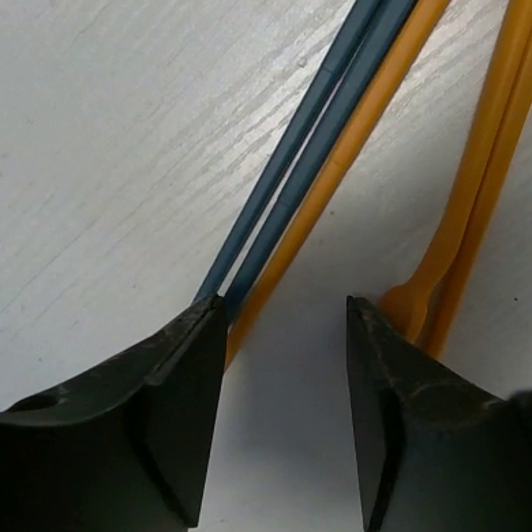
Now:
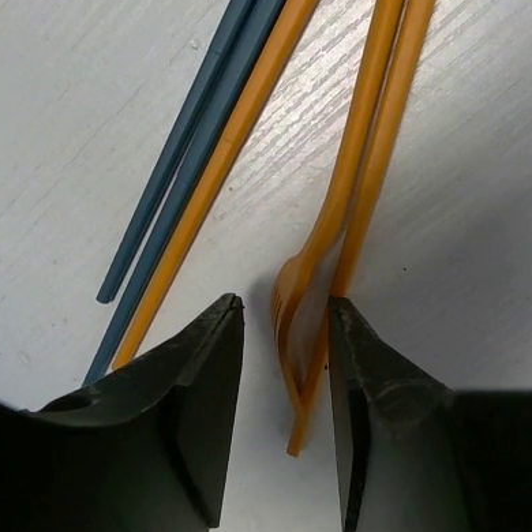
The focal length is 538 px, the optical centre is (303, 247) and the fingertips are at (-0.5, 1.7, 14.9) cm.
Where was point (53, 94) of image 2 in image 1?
[144, 111]
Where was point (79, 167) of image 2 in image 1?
[167, 187]
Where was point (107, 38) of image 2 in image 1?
[206, 54]
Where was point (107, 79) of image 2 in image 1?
[203, 97]
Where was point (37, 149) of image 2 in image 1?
[123, 168]
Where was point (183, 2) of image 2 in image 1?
[291, 17]
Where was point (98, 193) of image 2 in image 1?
[188, 213]
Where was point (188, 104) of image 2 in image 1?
[295, 122]
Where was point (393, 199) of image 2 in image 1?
[507, 226]
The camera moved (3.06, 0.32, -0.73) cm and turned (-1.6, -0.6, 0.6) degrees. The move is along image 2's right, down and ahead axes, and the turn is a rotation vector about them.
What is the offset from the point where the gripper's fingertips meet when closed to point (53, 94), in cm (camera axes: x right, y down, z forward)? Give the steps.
In image 1: (144, 111)
Lens distortion: small
Corrected for the turn = (144, 111) rotated by (1.6, 0.6, -0.6) degrees = (147, 97)
Parallax in x = 147 - 53 = 94 px
Pixels from centre = 147 - 303 = -156 px
Depth = (focal length * move right - pixels from centre * move ahead) / parallax = (538 * 3.06 - (-156) * (-0.73)) / 94 = (1646.28 - 113.88) / 94 = 1532.4 / 94 = 16.3 cm
Right of the camera = (x - centre x) * depth / focal length = (53 - 303) * 16.3 / 538 = -7.6 cm
Down from the camera = (y - centre y) * depth / focal length = (94 - 247) * 16.3 / 538 = -4.6 cm
From the fingertips = (right, down, depth) - fingertips = (-7.6, -4.6, 16.3) - (-0.5, 1.7, 14.9) = (-7.1, -6.3, 1.4) cm
If I closed now, would that point be between the fingertips? no
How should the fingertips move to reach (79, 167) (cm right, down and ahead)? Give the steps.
In image 1: (167, 187)
Lens distortion: small
Corrected for the turn = (167, 187) rotated by (1.6, 0.6, -0.6) degrees = (172, 173)
Parallax in x = 172 - 79 = 93 px
Pixels from centre = 172 - 303 = -131 px
Depth = (focal length * move right - pixels from centre * move ahead) / parallax = (538 * 3.06 - (-131) * (-0.73)) / 93 = (1646.28 - 95.63) / 93 = 1550.65 / 93 = 16.7 cm
Right of the camera = (x - centre x) * depth / focal length = (79 - 303) * 16.7 / 538 = -7.0 cm
Down from the camera = (y - centre y) * depth / focal length = (167 - 247) * 16.7 / 538 = -2.5 cm
From the fingertips = (right, down, depth) - fingertips = (-7.0, -2.5, 16.7) - (-0.5, 1.7, 14.9) = (-6.5, -4.2, 1.8) cm
If I closed now, would that point be between the fingertips? no
